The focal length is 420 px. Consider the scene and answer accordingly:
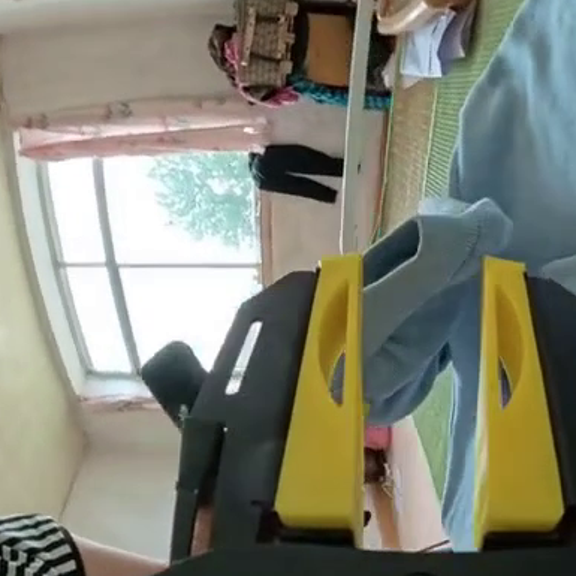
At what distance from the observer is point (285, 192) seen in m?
3.38

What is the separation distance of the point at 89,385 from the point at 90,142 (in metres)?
2.73

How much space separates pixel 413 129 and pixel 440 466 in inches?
25.71

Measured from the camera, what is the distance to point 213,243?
13.064 feet

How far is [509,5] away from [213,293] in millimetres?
4016

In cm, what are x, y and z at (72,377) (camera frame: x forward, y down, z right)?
(459.6, 98.8, -249.3)

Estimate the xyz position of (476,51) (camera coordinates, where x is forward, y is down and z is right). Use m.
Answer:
(0.476, -0.326, 0.237)

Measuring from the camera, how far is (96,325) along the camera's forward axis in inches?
179.46

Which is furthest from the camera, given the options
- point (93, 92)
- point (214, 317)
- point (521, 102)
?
point (214, 317)

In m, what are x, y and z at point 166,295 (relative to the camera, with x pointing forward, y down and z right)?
(4.302, 0.078, -1.235)

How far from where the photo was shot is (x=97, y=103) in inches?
127.41

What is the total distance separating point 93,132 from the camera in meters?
3.31

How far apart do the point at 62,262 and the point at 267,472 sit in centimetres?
477.5

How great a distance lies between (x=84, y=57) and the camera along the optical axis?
3.06m

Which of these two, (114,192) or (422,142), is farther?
(114,192)

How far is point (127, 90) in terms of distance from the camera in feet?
10.40

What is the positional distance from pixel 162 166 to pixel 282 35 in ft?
6.13

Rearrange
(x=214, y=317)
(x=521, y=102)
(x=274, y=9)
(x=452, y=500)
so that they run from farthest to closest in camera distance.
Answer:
(x=214, y=317) > (x=274, y=9) > (x=452, y=500) > (x=521, y=102)

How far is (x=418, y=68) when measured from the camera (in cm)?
67.8

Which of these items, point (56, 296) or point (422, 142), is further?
point (56, 296)

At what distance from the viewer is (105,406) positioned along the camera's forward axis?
464.3 cm

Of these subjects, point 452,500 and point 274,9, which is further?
point 274,9

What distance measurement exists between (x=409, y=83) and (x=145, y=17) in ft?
9.76
